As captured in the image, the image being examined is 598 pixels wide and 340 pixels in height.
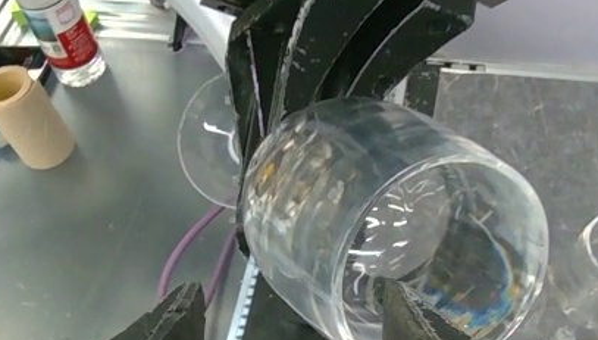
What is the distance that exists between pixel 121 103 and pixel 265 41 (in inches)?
22.32

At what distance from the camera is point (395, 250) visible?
0.556ft

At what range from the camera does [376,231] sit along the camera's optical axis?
16.7cm

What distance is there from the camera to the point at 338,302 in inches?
6.39

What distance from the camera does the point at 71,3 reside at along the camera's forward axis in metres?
0.720

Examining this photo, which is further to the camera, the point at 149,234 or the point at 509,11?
the point at 509,11

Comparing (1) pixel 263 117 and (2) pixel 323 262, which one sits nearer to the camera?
(2) pixel 323 262

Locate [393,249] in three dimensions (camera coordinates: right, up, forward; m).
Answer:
(0.025, -0.021, 0.169)

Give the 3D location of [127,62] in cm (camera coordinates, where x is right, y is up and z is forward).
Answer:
(-22.0, 13.6, 82.4)

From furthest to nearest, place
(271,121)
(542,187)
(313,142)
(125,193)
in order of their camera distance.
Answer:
(125,193), (542,187), (271,121), (313,142)

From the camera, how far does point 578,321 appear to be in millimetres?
566

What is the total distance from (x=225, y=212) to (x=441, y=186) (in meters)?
0.527

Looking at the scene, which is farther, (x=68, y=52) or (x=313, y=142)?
(x=68, y=52)

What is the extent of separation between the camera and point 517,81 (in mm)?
743

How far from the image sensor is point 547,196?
649mm

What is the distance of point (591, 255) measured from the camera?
1.352 ft

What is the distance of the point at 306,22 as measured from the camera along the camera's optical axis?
0.689ft

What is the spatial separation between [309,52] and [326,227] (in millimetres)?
78

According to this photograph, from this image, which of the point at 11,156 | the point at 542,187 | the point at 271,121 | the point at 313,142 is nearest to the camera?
the point at 313,142

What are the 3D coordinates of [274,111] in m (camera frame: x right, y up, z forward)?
(-0.010, 0.022, 0.246)

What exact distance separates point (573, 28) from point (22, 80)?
621 mm

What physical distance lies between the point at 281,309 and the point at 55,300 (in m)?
0.231

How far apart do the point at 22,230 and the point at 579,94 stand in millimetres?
635
